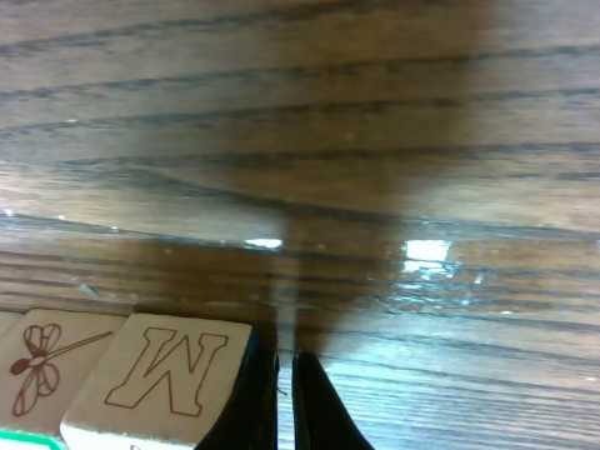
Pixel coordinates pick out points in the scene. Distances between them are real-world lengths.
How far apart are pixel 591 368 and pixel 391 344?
4.3cm

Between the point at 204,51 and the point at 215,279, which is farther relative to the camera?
the point at 215,279

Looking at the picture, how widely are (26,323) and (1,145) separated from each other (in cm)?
4.7

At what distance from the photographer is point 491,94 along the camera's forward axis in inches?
2.38

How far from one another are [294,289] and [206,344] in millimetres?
24

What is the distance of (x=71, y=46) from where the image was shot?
0.213ft

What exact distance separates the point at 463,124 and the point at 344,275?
0.037 m

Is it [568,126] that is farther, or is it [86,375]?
[86,375]

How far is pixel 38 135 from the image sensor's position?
75mm

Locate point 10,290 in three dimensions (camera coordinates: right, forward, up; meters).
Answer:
(-0.073, 0.100, -0.017)

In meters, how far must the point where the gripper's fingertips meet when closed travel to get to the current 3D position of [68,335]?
0.055

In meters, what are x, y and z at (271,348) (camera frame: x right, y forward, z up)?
(-0.007, 0.099, -0.030)

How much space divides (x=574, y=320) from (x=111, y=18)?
100mm

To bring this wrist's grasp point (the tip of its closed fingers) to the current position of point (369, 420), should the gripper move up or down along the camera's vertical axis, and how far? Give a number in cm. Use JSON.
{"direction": "down", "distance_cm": 1.8}

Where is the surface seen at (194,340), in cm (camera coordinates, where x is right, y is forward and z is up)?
(-2.4, 9.1, -2.6)

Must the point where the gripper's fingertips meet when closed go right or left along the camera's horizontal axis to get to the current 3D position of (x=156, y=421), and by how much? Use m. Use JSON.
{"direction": "left", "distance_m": 0.026}

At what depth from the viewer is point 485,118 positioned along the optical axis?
0.205ft

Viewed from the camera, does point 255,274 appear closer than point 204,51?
No

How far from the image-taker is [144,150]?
0.073m

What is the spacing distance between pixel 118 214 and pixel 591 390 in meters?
0.111

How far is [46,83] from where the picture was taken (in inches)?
2.71

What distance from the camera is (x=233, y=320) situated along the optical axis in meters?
0.095

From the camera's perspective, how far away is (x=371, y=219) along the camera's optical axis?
7.5 cm

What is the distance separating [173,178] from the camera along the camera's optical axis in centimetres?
7.6

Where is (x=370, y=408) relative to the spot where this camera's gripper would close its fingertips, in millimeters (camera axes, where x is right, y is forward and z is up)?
(20, 11, -14)
